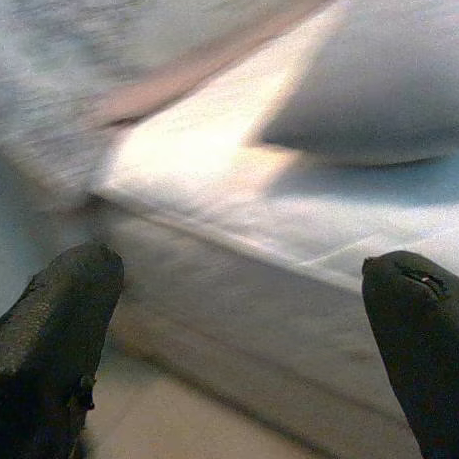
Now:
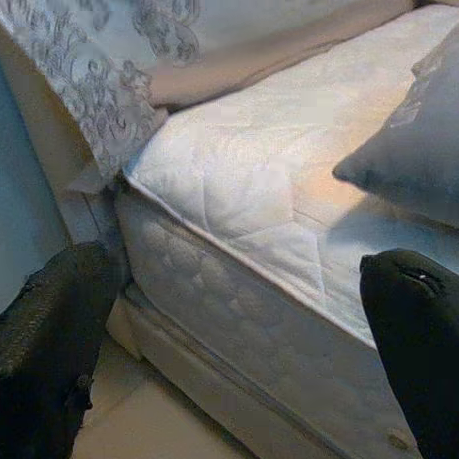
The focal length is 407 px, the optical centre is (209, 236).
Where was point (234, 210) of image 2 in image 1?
[195, 189]
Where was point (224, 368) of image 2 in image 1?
[221, 336]
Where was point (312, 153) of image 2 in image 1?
[247, 130]
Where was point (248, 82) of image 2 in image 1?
[189, 88]
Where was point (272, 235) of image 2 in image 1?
[225, 201]
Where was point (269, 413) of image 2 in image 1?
[267, 364]
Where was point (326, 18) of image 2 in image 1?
[247, 19]
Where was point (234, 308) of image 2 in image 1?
[212, 274]
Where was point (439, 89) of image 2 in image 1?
[318, 52]
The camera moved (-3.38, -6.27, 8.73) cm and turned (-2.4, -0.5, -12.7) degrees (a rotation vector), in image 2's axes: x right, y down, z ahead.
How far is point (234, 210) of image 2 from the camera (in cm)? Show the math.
Same point in image 1: (195, 189)
Lens distortion: small
Corrected for the turn = (195, 189) rotated by (2.4, 0.5, 12.7) degrees = (211, 170)
Shift in y = 170 - 210 = -40 px
Pixels from centre = 170 - 236 = -66 px
Depth = (focal length × move down - pixels from centre × move ahead) / shift = (407 × (-6.27) - (-66) × 8.73) / (-40) = (-2551.89 - (-576.18)) / (-40) = -1975.71 / (-40) = 49.4 cm
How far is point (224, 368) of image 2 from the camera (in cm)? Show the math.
Same point in image 1: (221, 336)
Lens distortion: small
Corrected for the turn = (221, 336) rotated by (2.4, 0.5, 12.7) degrees = (204, 319)
Shift in y = 319 - 368 = -49 px
Pixels from centre = 319 - 236 = 83 px
Depth = (focal length × move down - pixels from centre × move ahead) / shift = (407 × (-6.27) - 83 × 8.73) / (-49) = (-2551.89 - 724.59) / (-49) = -3276.48 / (-49) = 66.9 cm
